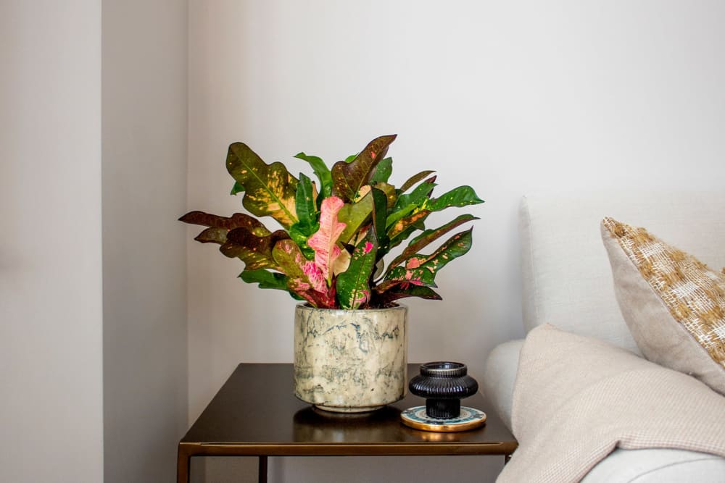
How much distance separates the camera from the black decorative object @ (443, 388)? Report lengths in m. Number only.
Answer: 1.23
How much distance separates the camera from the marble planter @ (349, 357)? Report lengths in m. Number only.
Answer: 1.25
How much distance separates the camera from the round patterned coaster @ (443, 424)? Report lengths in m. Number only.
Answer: 1.22
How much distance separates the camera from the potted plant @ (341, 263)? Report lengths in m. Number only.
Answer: 1.27
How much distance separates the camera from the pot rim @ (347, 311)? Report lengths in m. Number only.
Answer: 1.25
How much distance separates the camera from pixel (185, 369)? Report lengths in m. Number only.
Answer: 1.68
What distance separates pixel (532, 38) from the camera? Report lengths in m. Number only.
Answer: 1.71
